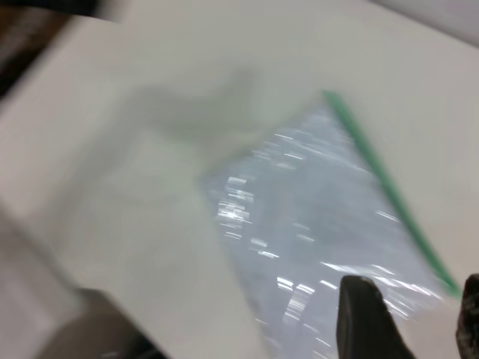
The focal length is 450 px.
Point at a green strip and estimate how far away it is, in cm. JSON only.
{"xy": [334, 101], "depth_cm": 66.3}
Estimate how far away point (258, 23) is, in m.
0.750
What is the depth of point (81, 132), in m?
0.807
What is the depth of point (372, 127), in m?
0.631
